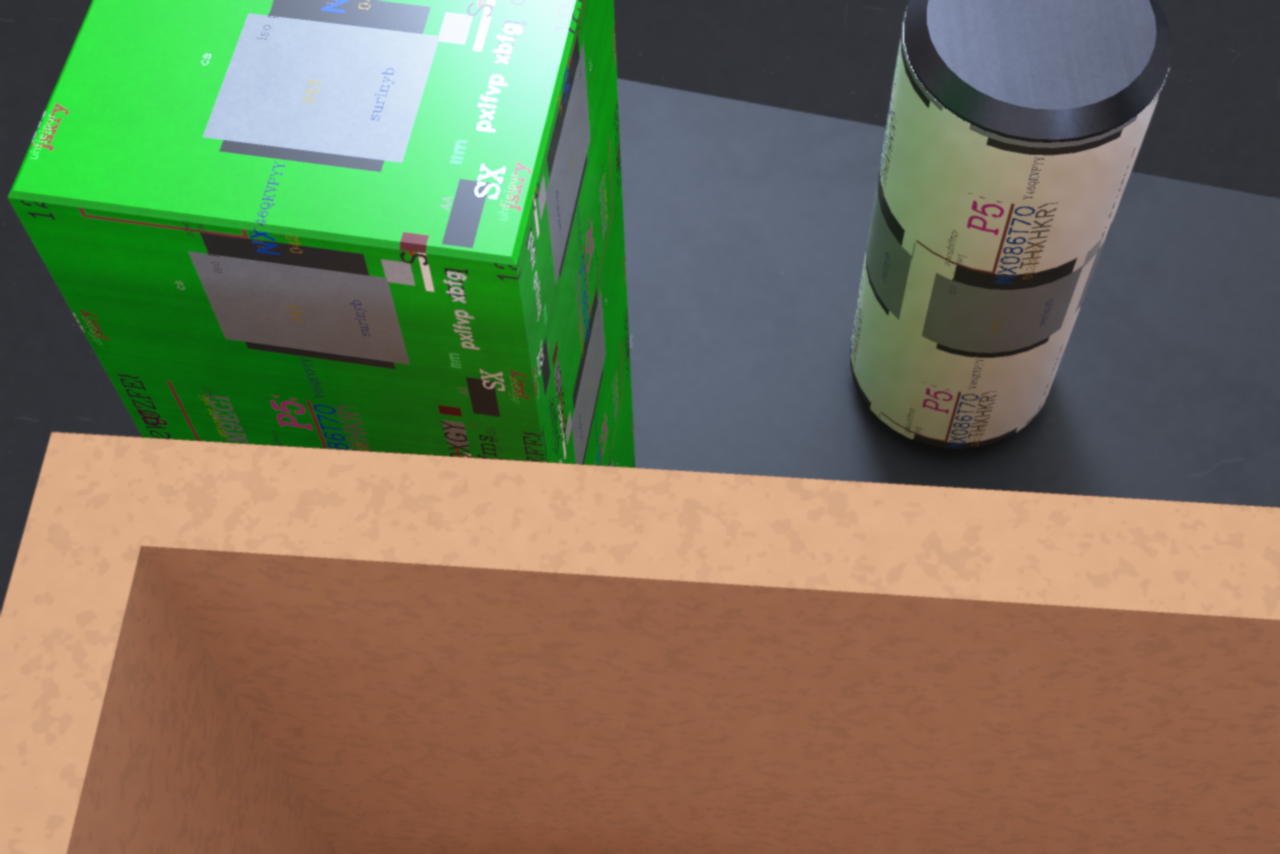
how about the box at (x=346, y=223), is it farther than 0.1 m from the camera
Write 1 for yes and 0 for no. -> 1
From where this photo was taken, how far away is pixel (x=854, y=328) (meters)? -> 0.443
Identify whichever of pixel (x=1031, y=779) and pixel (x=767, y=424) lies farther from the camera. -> pixel (x=767, y=424)
